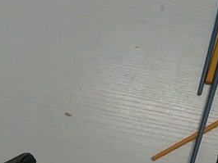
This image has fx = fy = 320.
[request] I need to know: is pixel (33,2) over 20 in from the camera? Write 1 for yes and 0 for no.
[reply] 0
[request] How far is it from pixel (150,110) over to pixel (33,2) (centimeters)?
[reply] 17.5
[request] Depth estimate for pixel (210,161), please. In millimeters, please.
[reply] 312
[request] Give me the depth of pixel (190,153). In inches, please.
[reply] 12.4
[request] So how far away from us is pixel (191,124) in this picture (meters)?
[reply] 0.324
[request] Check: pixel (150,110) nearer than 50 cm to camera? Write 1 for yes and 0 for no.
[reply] 1
